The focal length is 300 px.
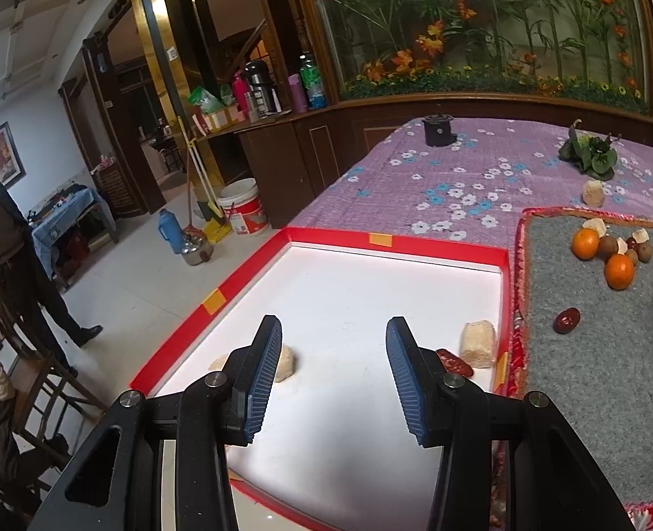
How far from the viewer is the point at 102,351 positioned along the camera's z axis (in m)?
1.419

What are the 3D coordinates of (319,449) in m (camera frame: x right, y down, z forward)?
(-0.005, 0.120, 0.166)

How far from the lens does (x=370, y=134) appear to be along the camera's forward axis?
1.455m

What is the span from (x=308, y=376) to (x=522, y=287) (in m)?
0.205

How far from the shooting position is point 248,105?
5.304 ft

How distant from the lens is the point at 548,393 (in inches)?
5.88

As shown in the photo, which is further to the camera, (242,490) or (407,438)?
(407,438)

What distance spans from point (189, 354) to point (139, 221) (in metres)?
3.655

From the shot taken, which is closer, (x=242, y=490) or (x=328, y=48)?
(x=242, y=490)

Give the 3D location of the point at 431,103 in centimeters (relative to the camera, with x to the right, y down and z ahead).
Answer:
(49.9, -77.0, 119.7)

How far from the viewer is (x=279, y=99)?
159.5 centimetres

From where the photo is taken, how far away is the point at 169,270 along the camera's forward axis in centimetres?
197.4

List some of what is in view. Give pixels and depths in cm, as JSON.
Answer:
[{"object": "red-rimmed tray", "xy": [396, 248], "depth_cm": 30.5}]

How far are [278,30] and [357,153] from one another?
0.862 metres

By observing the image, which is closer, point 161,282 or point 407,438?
point 407,438

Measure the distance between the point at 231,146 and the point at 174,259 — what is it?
97.4 centimetres

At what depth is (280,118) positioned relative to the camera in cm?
147.8

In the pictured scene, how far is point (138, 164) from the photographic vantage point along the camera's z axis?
293.5 cm
